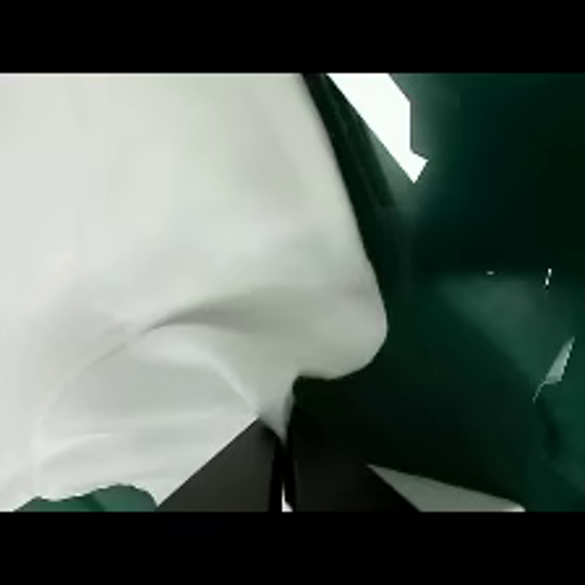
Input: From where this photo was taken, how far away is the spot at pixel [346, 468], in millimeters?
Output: Depth: 122 mm.
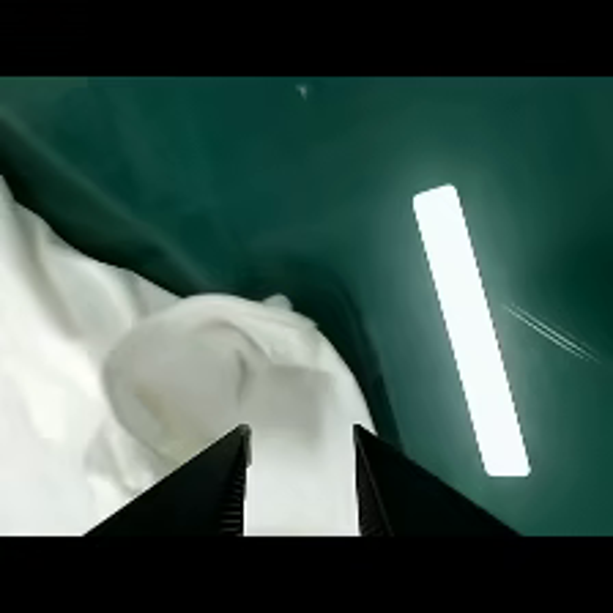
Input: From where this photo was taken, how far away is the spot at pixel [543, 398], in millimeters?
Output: Depth: 217 mm.
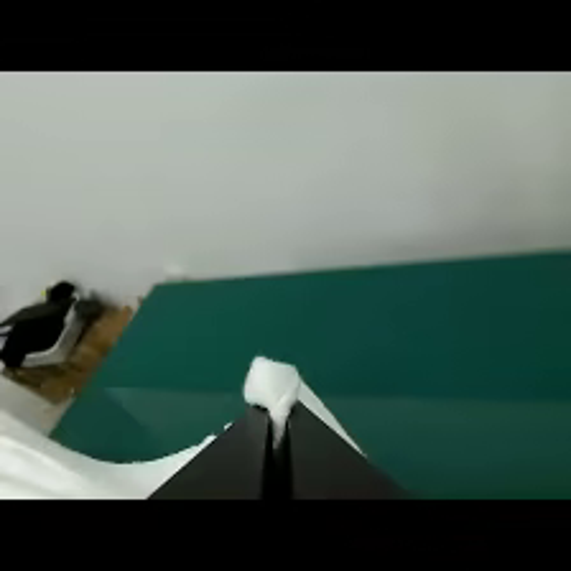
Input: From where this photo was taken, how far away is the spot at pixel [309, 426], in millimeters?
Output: Depth: 139 mm.
